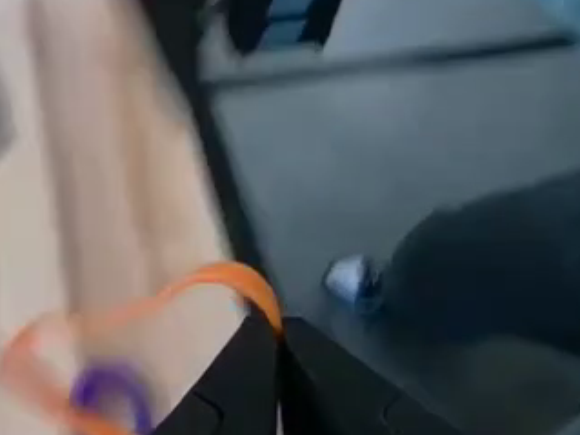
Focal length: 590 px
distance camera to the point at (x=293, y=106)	156.3cm.
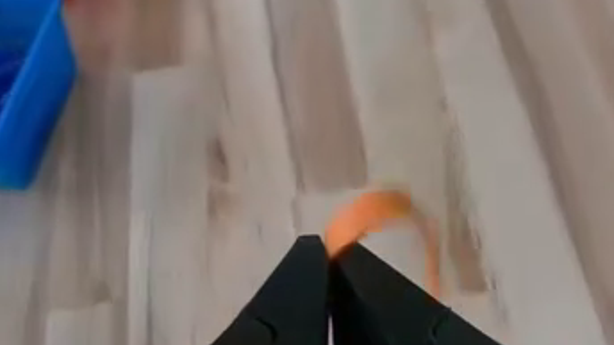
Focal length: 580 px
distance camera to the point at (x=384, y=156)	31.3cm.
